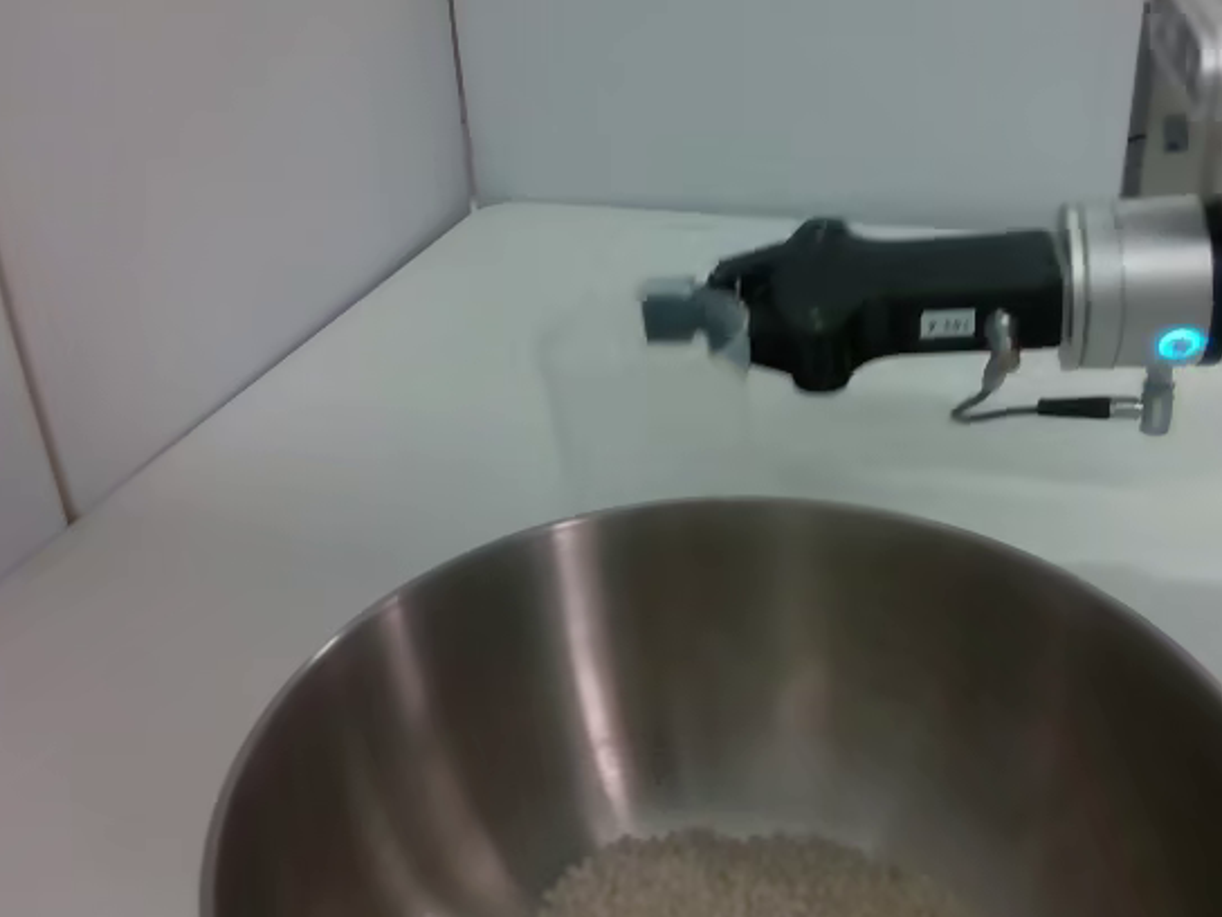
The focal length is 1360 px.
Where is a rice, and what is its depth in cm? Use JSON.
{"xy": [684, 891], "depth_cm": 37.4}
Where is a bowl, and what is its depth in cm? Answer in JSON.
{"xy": [888, 684], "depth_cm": 38.5}
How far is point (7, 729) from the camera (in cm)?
45.7
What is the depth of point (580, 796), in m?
0.387
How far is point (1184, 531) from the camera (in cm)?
52.0
